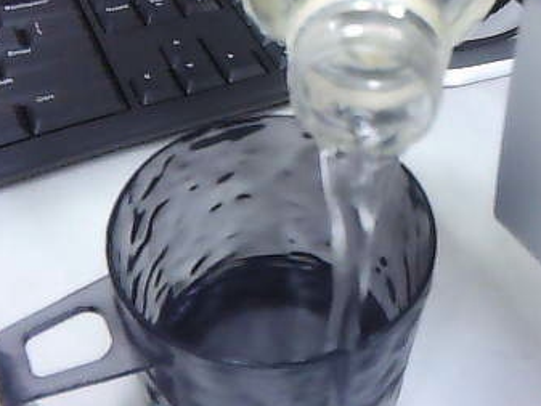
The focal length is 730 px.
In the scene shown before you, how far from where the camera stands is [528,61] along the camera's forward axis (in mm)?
109

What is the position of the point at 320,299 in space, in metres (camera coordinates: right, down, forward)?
(0.017, 0.032, 0.243)

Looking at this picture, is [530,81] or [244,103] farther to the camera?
[244,103]

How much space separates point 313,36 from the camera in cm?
13.1

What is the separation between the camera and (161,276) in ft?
0.701

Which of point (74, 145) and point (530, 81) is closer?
point (530, 81)

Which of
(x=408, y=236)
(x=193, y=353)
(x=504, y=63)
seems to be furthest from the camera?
(x=504, y=63)

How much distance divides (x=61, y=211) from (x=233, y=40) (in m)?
0.109

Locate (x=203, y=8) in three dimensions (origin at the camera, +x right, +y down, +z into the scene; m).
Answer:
(-0.033, -0.096, 0.361)

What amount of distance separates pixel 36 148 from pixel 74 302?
0.143m

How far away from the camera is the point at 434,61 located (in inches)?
5.13

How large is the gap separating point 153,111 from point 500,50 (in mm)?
187

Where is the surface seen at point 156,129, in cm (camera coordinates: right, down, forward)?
(-4.8, -3.1, 31.6)

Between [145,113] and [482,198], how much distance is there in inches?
5.87

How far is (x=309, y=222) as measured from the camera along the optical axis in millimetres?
224

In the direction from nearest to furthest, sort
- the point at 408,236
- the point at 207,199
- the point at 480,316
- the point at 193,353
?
the point at 193,353
the point at 408,236
the point at 207,199
the point at 480,316

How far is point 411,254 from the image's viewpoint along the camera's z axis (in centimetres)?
18.8

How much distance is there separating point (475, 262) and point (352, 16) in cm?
18.3

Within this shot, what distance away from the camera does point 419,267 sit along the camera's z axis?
17.6 centimetres

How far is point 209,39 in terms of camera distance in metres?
0.344

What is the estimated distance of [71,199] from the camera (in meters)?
0.311

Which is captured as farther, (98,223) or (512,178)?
(98,223)

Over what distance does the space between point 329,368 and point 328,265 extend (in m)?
0.083
